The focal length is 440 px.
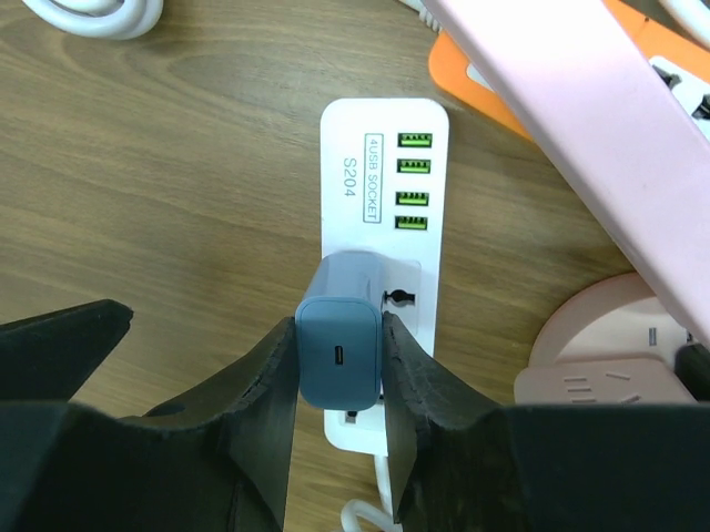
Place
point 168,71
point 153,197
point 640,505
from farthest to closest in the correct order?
point 153,197 > point 168,71 > point 640,505

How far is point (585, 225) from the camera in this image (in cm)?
18.8

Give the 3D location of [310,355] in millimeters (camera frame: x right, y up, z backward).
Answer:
(-11, -21, -107)

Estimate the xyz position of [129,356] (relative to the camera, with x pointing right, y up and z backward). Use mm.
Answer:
(-134, -51, -256)

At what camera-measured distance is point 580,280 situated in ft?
0.64

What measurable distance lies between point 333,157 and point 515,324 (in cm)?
11.6

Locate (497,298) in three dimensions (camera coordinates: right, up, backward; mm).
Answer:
(66, -14, -205)

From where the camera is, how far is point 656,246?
0.386ft

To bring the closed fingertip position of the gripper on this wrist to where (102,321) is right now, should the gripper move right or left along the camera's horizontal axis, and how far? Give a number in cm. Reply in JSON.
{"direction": "left", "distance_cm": 9.0}

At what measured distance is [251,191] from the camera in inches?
8.36

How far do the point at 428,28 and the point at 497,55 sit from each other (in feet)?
0.26

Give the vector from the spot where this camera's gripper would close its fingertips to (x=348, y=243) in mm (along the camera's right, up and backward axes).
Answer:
(2, 29, -23)

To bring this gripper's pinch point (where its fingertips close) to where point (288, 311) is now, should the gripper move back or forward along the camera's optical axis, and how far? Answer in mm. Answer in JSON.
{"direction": "forward", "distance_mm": 78}

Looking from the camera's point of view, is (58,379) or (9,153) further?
(9,153)

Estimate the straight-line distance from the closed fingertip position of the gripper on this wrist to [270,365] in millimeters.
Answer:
52

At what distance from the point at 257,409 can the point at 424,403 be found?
0.095 feet

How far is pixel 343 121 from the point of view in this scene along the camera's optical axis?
0.16 m

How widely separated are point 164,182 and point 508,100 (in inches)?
6.62

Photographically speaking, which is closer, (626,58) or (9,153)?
(626,58)

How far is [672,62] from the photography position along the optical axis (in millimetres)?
141

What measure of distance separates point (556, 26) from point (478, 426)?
110 mm

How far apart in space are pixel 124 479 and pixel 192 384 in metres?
0.24

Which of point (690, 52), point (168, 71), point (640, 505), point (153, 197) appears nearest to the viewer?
point (640, 505)

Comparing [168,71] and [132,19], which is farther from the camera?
[168,71]

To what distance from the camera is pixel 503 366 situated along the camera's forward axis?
0.701ft

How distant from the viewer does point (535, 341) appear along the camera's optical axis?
0.650 ft

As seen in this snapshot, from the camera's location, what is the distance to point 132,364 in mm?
258
